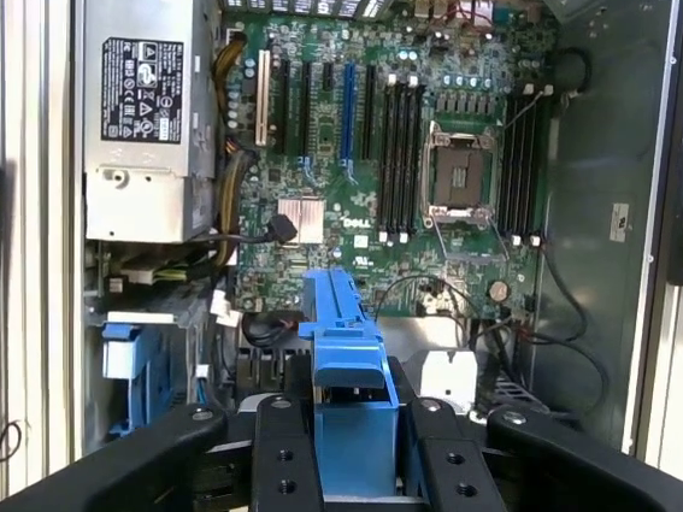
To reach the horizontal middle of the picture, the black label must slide right.
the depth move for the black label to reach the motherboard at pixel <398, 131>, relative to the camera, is farther
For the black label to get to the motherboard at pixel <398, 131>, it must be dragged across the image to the right.
